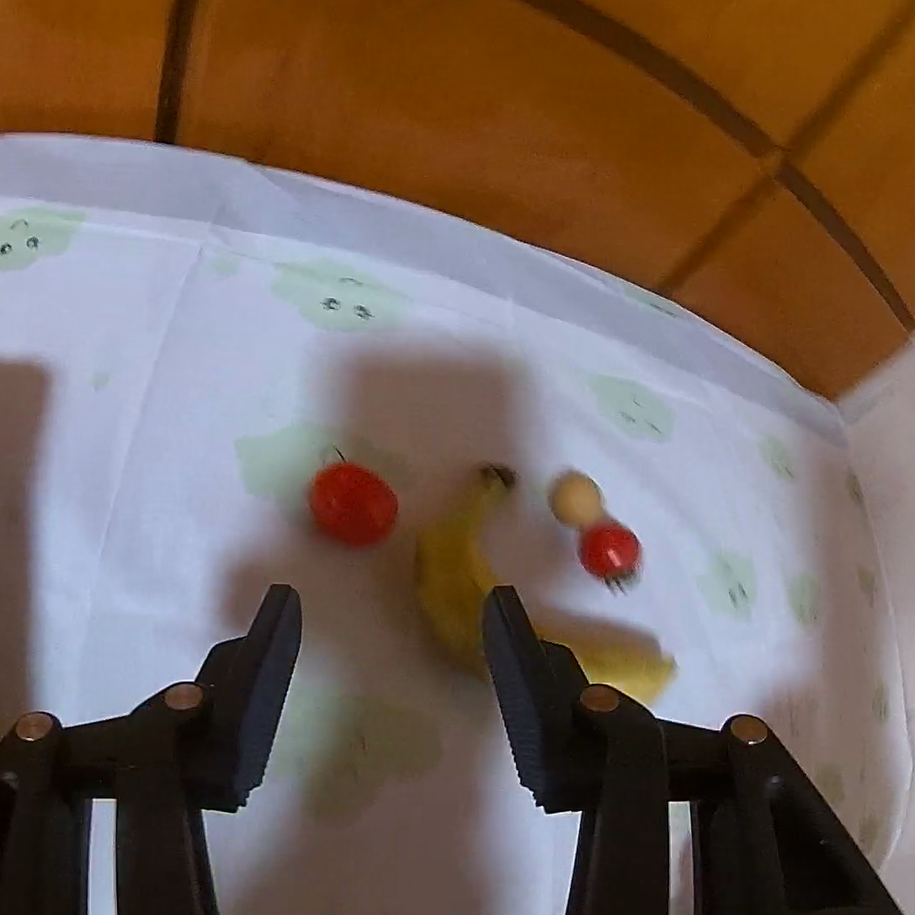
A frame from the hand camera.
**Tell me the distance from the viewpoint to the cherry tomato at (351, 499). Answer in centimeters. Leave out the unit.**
17.1

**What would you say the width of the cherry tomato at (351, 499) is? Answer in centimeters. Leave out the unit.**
3.1

